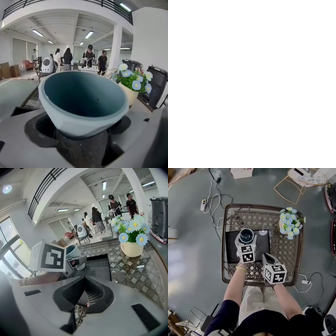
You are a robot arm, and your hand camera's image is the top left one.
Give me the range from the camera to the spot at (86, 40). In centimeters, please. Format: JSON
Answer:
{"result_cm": 393.8}
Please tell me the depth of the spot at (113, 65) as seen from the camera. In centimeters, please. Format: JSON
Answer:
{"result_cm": 184.0}
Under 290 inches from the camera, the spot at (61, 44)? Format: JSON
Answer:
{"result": true}
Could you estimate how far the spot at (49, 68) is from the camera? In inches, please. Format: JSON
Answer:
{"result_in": 42.8}
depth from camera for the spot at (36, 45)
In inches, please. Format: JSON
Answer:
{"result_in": 122.7}
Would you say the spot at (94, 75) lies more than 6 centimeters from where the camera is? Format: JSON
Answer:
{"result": true}
